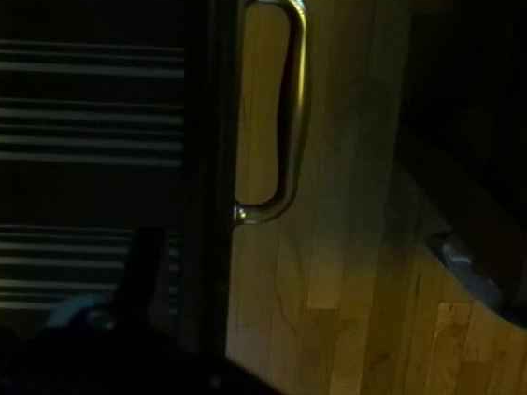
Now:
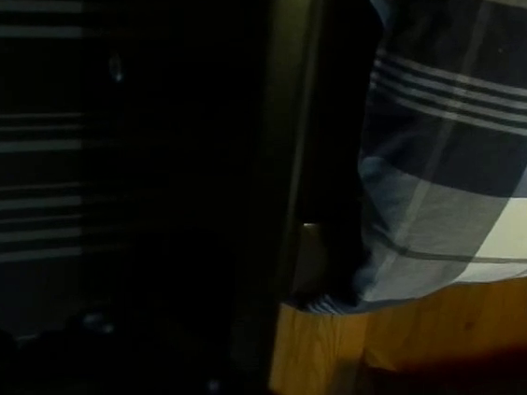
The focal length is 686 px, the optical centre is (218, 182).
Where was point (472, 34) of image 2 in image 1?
out of view
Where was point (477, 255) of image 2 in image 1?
out of view
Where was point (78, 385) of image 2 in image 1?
on the gripper
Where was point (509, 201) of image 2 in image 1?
out of view
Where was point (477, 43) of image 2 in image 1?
out of view
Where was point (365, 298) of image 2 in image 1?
out of view
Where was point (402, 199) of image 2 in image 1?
out of view
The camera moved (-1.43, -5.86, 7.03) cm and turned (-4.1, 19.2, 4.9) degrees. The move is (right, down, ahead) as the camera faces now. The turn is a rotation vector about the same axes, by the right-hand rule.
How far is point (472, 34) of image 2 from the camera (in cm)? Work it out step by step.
In image 1: out of view, so can't triangulate
Estimated depth ≈ 54.0 cm
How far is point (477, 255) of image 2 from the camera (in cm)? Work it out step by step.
In image 1: out of view, so can't triangulate
Estimated depth ≈ 64.3 cm
